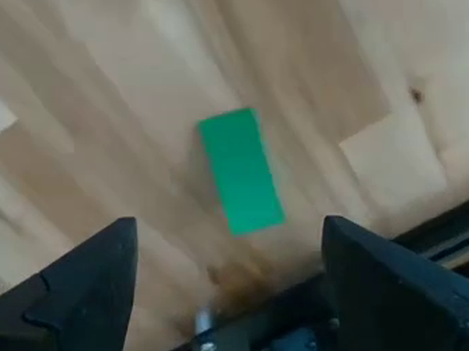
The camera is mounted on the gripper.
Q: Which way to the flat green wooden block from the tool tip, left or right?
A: Right.
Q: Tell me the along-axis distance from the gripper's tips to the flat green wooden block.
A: Approximately 14.2 centimetres.
